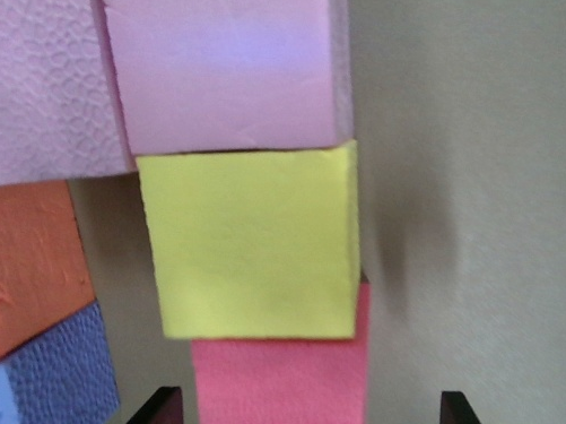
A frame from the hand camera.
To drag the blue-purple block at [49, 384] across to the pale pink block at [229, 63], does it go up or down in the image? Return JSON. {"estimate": "up"}
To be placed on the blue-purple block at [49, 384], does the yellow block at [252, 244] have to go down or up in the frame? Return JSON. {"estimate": "down"}
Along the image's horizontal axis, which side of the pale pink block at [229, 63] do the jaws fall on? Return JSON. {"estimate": "right"}
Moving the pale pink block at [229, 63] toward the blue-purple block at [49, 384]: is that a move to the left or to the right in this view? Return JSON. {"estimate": "left"}
